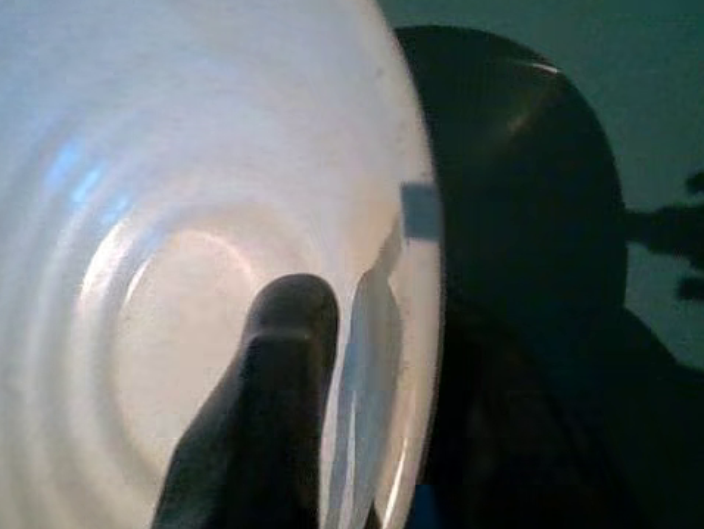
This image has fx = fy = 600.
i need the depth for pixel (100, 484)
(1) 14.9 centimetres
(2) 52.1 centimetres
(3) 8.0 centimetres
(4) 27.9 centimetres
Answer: 1
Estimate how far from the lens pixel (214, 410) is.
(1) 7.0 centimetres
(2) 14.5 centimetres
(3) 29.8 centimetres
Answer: 1
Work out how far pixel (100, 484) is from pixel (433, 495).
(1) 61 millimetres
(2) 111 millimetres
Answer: 2
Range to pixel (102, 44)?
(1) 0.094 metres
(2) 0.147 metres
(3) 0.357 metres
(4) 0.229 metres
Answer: 2
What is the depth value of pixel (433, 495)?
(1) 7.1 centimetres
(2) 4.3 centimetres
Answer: 1
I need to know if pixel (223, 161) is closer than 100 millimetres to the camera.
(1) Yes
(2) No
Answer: 2
